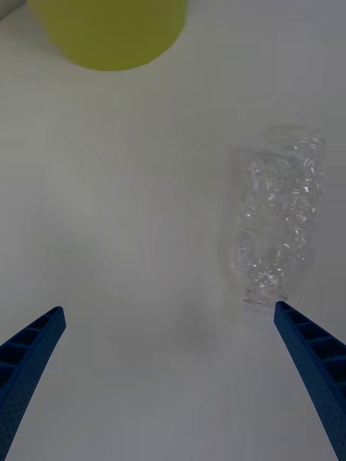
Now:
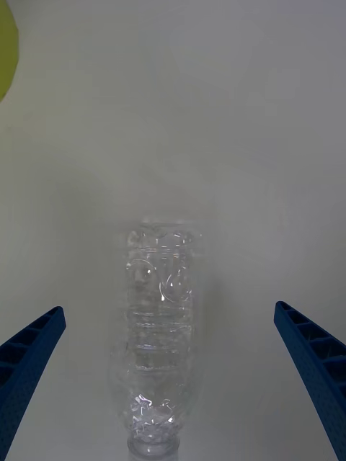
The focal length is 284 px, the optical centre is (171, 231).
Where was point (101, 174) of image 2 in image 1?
[232, 112]
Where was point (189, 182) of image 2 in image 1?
[302, 129]
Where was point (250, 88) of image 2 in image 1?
out of view
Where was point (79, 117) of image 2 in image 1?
[222, 70]
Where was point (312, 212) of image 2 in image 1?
out of view
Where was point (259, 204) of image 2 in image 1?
out of view
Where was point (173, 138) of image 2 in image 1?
[293, 96]
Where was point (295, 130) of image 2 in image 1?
out of view
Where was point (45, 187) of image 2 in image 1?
[187, 115]
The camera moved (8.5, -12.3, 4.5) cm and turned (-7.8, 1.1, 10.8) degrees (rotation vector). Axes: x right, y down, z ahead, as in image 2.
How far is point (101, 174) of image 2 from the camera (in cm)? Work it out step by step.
Same point in image 1: (232, 112)
Lens distortion: small
Corrected for the turn = (232, 112) rotated by (7.8, -1.1, -10.8) degrees = (202, 54)
Parallax in y = 54 - 174 = -120 px
Pixels from centre = 54 - 231 = -177 px
Depth = (focal length × move down - pixels from centre × move ahead) / parallax = (284 × (-12.3) - (-177) × 4.5) / (-120) = (-3493.2 - (-796.5)) / (-120) = -2696.7 / (-120) = 22.5 cm
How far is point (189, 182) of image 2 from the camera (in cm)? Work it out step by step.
Same point in image 1: (302, 129)
Lens distortion: small
Corrected for the turn = (302, 129) rotated by (7.8, -1.1, -10.8) degrees = (278, 60)
Parallax in y = 60 - 182 = -122 px
Pixels from centre = 60 - 231 = -171 px
Depth = (focal length × move down - pixels from centre × move ahead) / parallax = (284 × (-12.3) - (-171) × 4.5) / (-122) = (-3493.2 - (-769.5)) / (-122) = -2723.7 / (-122) = 22.3 cm
